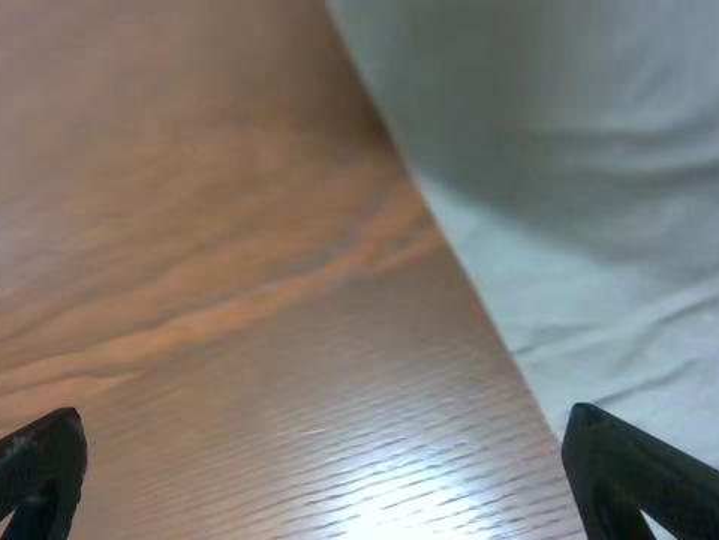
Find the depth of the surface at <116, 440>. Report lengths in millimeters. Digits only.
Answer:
261
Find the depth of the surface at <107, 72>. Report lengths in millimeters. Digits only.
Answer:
263
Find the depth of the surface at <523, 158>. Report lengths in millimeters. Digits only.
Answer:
203
